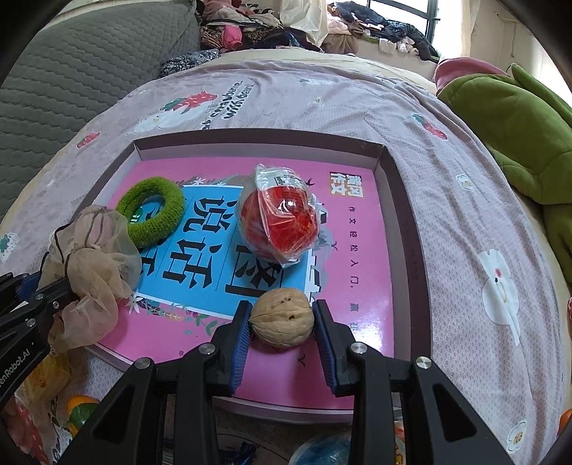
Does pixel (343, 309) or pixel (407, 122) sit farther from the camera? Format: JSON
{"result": "pixel (407, 122)"}
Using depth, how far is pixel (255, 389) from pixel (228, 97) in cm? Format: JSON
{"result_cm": 42.2}
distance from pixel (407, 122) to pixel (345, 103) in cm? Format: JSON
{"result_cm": 10.9}
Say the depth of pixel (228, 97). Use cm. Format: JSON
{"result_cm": 31.8}
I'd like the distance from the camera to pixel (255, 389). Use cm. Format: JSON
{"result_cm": 10.4}
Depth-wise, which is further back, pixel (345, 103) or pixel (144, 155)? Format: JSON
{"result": "pixel (345, 103)"}
